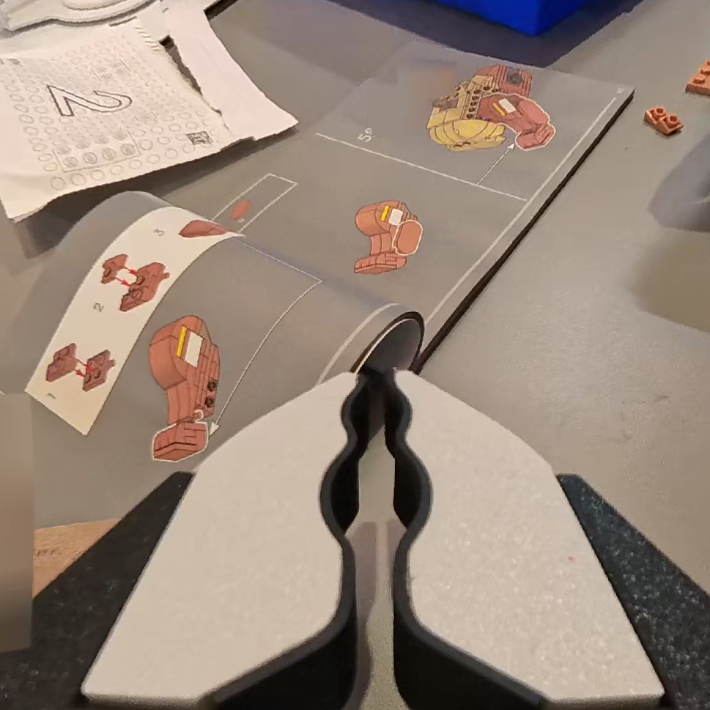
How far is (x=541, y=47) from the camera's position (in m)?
0.331

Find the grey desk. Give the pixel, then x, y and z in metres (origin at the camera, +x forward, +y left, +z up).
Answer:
(667, 524), at (0.161, -0.090, -0.049)

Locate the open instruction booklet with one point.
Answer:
(438, 196)

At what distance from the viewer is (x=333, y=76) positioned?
345 millimetres

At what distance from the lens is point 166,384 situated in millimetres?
194

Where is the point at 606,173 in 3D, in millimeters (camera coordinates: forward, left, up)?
(261, -108, 76)

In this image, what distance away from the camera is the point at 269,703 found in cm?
6.2

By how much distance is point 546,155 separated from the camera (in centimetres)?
27.0

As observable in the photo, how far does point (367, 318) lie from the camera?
0.601 ft

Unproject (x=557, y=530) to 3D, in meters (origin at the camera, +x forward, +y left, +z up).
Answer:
(0.081, -0.029, -0.025)

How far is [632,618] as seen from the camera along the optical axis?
0.067m

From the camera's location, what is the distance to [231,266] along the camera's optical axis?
0.668 feet
